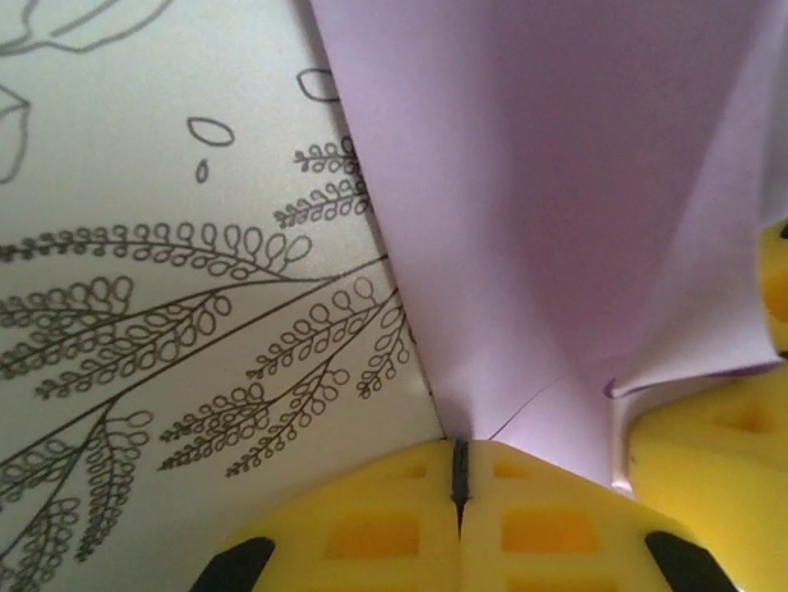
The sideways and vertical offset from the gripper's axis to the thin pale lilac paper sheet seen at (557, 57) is 0.013 m right and 0.061 m up.
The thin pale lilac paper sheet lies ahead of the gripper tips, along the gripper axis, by 0.011 m.
